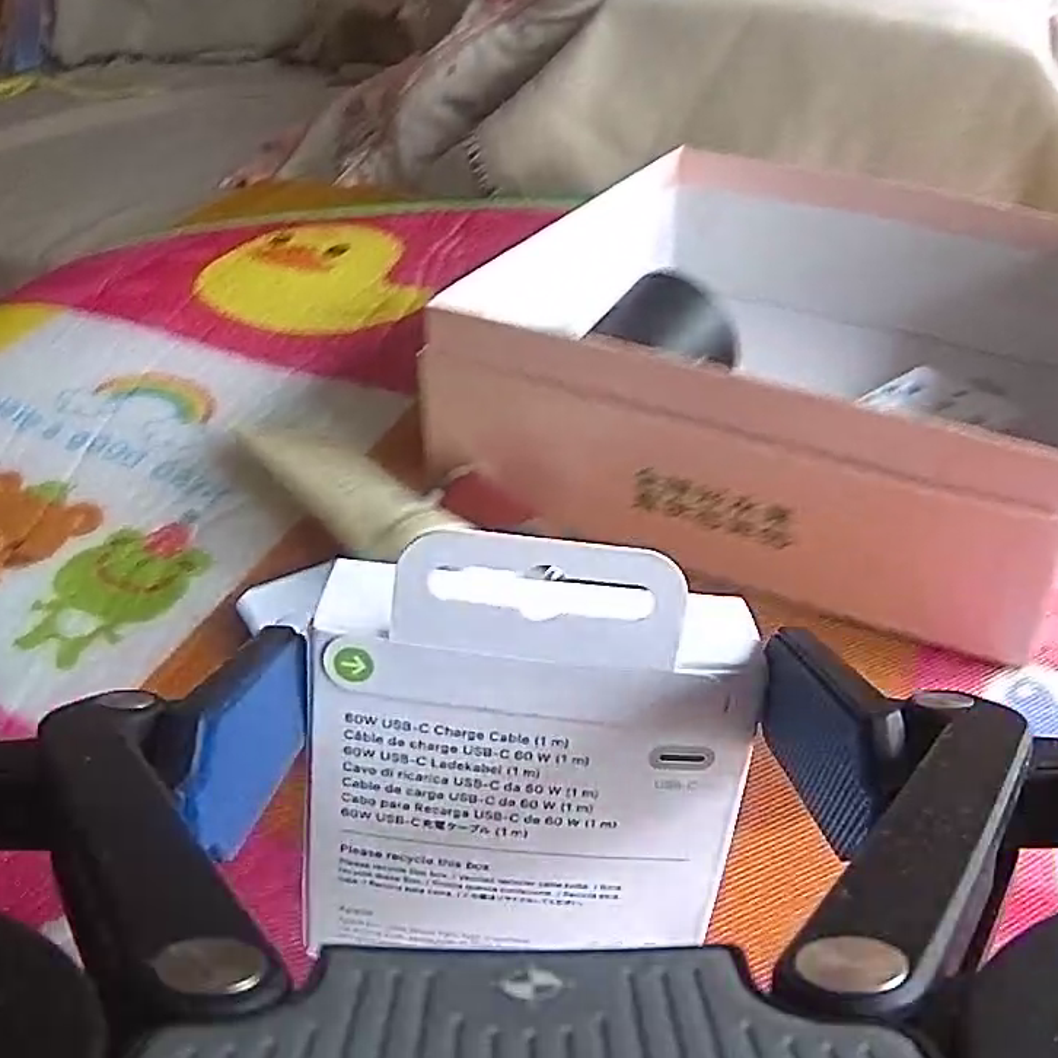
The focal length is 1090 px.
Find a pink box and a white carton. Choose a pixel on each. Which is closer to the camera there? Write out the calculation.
Pink box: at (754, 474), depth ≈ 29.3 cm
White carton: at (535, 725), depth ≈ 13.5 cm
Depths: 13.5 < 29.3
Closer to the camera: white carton
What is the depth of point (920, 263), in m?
0.44
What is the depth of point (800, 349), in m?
0.44
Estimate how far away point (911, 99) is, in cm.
52.2
